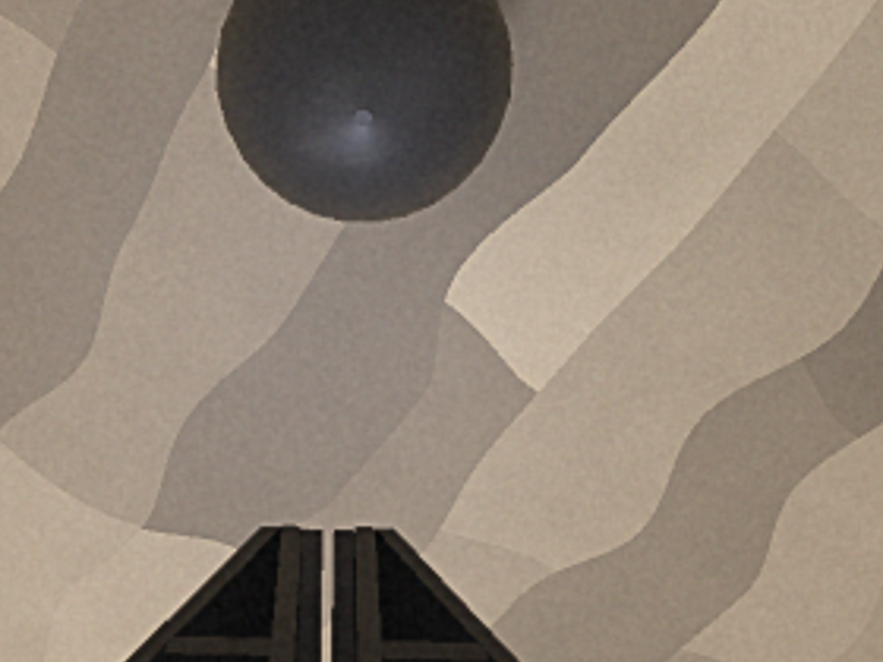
Check whether point 124,102 lies right of the TCP. Return a boolean.
false
Determine whether the gripper is lined up with the ball to a tolerance of 30 mm. Return a boolean.
true
By how much should the gripper move forward to bring its tips level with the ball, in millimeters?
98 mm
